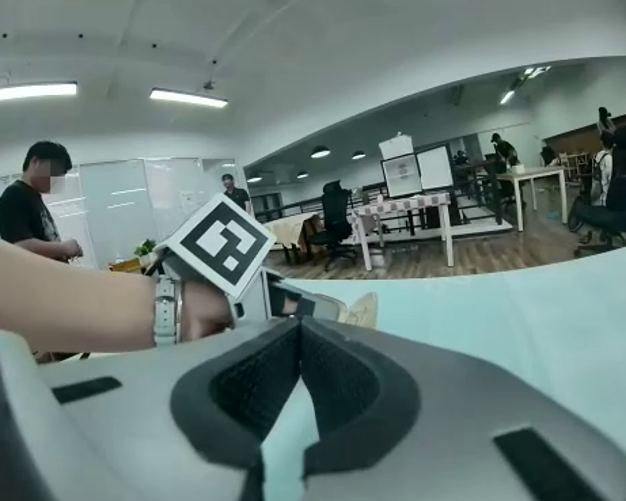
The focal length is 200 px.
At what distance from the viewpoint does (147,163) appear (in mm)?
2641

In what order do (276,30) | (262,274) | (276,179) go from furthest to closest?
(276,179) → (276,30) → (262,274)

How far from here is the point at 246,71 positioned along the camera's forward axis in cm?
273.3

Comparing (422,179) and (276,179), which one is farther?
(276,179)

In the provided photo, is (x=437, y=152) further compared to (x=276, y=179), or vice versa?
(x=276, y=179)

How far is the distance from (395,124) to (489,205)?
3321mm

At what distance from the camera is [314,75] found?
2.76 meters

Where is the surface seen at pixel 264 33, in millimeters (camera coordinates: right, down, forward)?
(-686, -3173, 1968)

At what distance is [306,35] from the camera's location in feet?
7.23

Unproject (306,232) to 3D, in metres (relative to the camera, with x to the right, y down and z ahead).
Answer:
(-0.105, -0.272, 3.175)

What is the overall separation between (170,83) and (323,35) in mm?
2752

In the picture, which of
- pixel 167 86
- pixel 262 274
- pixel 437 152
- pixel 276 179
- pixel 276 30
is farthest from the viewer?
pixel 276 179

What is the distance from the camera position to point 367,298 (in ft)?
1.07

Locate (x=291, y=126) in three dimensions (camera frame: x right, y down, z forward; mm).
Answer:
(-392, -2308, 3391)

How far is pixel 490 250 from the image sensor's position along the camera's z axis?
74.22 inches

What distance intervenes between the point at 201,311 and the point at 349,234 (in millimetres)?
2637

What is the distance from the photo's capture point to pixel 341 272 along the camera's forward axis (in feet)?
8.40

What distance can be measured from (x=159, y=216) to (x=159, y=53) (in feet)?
8.54

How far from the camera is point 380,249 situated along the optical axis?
3.03 m

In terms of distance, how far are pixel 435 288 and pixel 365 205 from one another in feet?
6.37

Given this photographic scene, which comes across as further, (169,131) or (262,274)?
(169,131)

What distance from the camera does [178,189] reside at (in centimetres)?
314.8

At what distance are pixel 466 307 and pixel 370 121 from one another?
19.641 feet
